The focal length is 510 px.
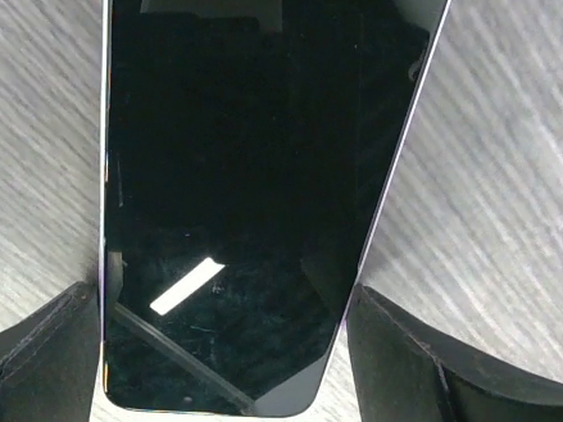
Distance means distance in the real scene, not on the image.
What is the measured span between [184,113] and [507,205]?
0.092 meters

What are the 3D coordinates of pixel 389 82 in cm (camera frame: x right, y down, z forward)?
(2.4, -2.9, 11.9)

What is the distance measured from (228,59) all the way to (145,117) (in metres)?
0.023

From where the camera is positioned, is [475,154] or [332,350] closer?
[475,154]

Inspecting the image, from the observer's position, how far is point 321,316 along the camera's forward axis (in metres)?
0.148

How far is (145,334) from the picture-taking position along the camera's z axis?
0.144m

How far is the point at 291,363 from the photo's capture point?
15.6 cm

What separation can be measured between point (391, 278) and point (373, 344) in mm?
38

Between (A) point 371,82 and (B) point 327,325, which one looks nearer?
(A) point 371,82

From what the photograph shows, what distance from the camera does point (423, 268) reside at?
0.153m

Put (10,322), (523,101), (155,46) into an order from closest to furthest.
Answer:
1. (155,46)
2. (523,101)
3. (10,322)

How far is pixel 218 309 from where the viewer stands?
143mm

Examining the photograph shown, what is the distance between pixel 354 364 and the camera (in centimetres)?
13.7

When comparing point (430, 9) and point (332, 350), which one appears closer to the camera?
point (430, 9)

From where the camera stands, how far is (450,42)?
0.398 ft

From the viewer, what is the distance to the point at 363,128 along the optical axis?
0.403ft

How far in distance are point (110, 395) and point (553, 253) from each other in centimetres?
14.2

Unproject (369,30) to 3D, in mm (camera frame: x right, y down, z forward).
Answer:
(19, -39, 112)

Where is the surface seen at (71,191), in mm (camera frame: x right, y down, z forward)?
(-57, -5, 131)

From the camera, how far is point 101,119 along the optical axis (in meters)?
0.117

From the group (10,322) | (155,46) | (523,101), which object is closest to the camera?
(155,46)

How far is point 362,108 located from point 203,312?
0.070 meters

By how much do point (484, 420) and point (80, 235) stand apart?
0.111 m
